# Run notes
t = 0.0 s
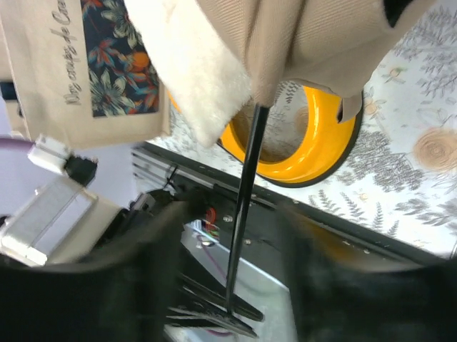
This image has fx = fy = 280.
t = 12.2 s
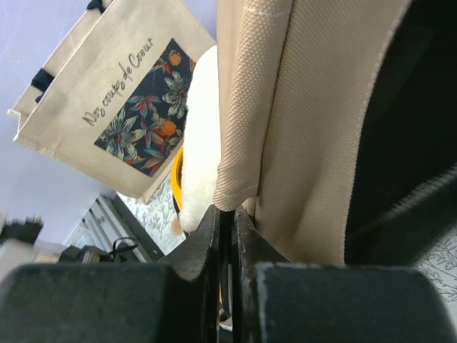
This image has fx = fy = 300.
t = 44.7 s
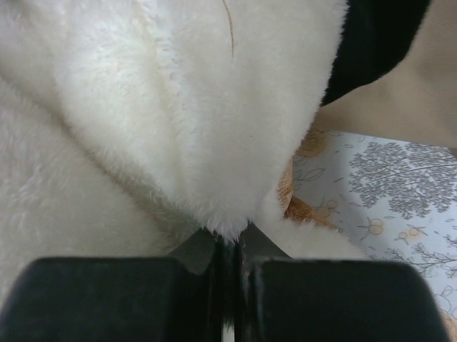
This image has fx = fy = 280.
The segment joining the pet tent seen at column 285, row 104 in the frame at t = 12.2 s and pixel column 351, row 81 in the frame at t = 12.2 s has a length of 1.0 inches.
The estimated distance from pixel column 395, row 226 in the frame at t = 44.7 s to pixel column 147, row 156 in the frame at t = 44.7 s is 9.0 inches.
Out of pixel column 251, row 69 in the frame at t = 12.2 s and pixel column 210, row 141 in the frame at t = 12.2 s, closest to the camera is pixel column 251, row 69 in the frame at t = 12.2 s.
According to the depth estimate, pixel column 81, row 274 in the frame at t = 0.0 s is 2.1 inches from the camera.
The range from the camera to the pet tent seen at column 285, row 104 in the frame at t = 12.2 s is 4.2 inches.
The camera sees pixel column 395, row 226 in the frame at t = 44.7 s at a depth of 9.6 inches.
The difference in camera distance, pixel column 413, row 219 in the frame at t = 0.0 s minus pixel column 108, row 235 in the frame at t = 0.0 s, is 4.4 inches.
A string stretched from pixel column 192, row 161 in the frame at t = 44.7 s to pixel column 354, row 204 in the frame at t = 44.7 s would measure 7.8 inches.
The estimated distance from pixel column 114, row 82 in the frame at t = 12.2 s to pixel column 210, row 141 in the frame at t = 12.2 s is 10.0 inches.
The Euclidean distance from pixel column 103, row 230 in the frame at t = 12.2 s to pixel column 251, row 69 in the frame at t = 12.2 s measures 25.7 inches.
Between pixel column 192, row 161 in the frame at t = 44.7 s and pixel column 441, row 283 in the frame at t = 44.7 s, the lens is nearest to pixel column 192, row 161 in the frame at t = 44.7 s.
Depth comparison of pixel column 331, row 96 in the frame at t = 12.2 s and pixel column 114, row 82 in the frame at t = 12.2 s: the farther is pixel column 114, row 82 in the frame at t = 12.2 s.
